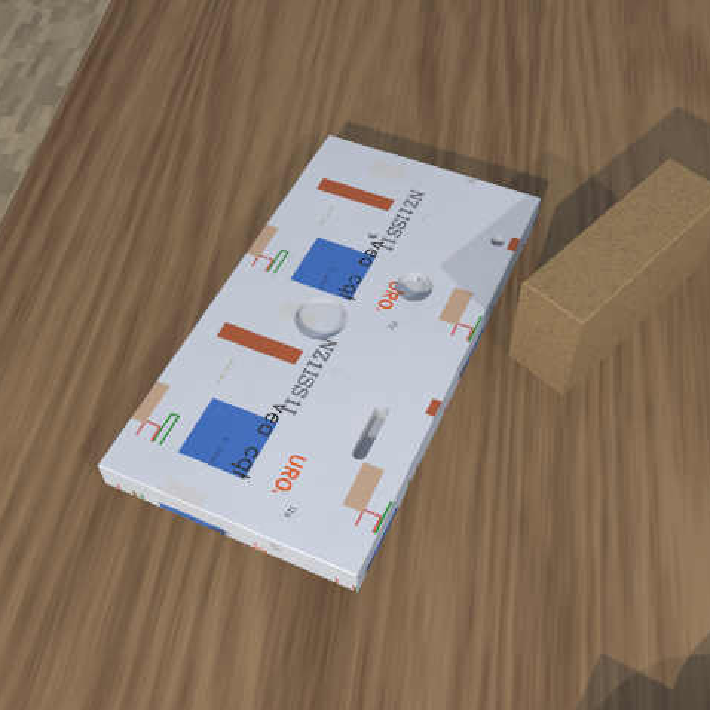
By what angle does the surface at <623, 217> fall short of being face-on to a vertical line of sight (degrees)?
0
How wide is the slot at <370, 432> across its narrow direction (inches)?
0.2
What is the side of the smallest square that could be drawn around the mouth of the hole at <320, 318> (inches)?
0.9
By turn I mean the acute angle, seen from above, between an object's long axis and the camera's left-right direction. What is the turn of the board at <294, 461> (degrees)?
65
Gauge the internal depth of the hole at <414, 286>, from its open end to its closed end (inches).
0.2
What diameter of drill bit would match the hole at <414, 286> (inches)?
0.6
